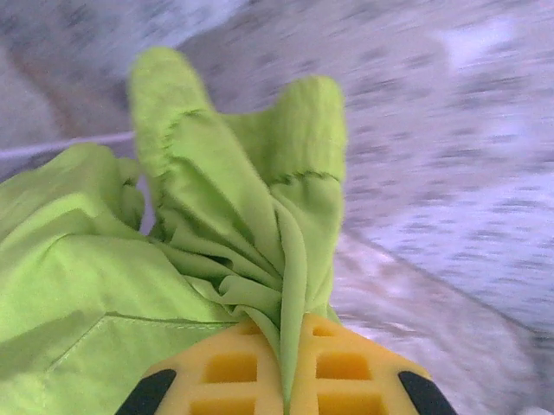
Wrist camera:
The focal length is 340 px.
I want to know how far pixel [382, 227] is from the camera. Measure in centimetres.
51.2

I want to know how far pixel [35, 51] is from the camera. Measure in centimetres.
34.2

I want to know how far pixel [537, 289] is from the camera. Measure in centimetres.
57.9

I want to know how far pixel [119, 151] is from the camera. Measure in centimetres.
38.8

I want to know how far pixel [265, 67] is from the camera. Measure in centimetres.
29.2

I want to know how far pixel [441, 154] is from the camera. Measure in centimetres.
33.7

